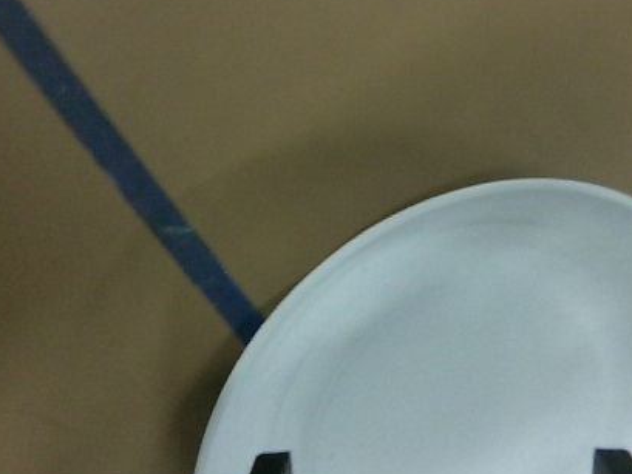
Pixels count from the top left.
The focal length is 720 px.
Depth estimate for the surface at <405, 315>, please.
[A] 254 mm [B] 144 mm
[A] 254 mm
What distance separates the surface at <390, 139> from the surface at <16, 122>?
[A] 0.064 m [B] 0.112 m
[B] 0.112 m
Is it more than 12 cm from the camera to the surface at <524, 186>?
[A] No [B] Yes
[B] Yes
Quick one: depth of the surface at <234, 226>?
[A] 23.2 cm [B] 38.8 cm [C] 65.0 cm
[A] 23.2 cm
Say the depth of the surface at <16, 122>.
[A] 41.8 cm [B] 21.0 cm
[B] 21.0 cm
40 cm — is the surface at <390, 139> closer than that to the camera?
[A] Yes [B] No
[A] Yes
